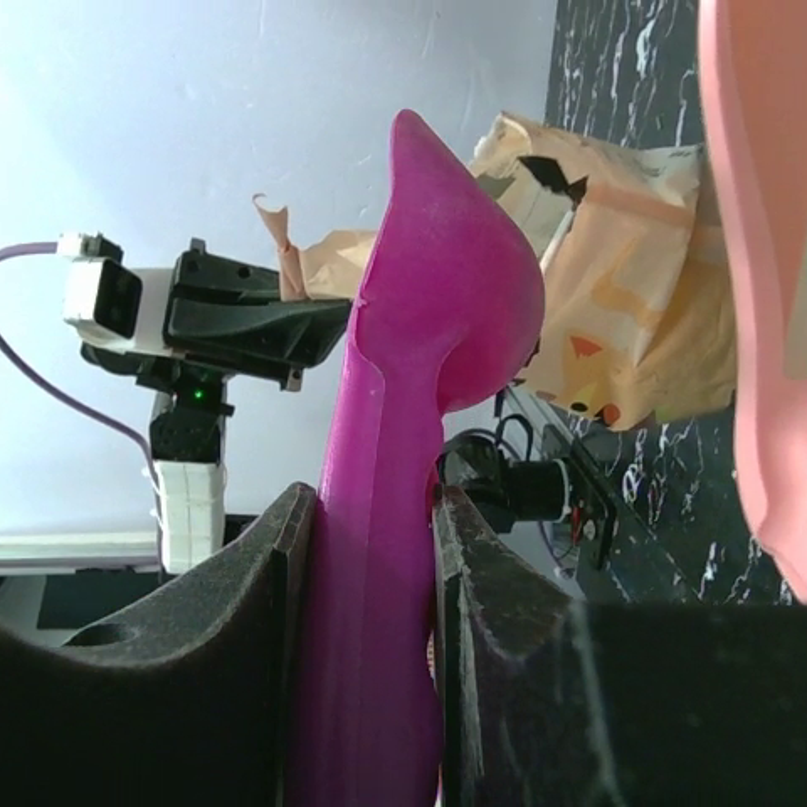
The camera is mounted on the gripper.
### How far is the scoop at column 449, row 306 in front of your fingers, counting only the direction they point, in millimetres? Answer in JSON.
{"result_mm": 45}

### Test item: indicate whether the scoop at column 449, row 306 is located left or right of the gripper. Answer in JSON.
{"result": "right"}

